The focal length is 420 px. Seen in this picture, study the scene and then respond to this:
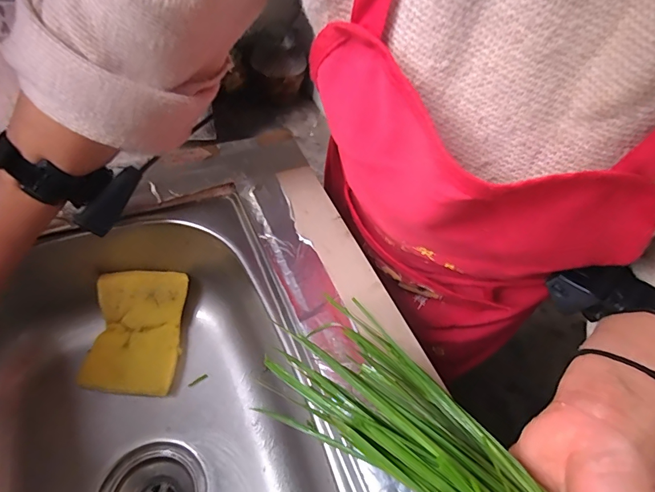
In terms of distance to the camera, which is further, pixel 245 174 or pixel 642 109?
pixel 245 174

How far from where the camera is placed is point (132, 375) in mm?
490

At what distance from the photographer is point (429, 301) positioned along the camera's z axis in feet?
1.91

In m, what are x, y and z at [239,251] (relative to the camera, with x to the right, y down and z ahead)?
(-0.094, 0.006, 0.448)

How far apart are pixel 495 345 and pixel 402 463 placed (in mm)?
474

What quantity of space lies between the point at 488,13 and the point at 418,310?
1.496 ft

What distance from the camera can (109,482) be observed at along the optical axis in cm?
44.7

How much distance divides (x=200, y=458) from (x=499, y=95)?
0.46 metres

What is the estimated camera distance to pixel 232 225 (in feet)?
1.53

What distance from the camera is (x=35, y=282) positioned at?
48.2 centimetres

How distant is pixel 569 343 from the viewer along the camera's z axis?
130.5 centimetres

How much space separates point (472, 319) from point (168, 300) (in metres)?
0.39

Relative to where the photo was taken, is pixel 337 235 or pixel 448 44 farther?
pixel 337 235

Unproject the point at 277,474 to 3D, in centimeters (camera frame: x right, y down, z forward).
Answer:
(-5.4, 24.4, 45.2)

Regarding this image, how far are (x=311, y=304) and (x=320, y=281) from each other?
1.13 inches

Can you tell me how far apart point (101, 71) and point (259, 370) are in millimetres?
347

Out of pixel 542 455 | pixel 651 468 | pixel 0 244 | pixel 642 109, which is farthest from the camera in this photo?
pixel 0 244

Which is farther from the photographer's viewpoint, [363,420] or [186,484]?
[186,484]

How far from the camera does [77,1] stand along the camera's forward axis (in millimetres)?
266

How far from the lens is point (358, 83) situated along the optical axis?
230 mm

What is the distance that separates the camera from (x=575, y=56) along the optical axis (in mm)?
177

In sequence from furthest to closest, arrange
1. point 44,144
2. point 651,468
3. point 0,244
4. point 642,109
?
point 0,244
point 44,144
point 651,468
point 642,109

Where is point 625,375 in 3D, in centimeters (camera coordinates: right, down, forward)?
(17.2, 7.5, 24.2)
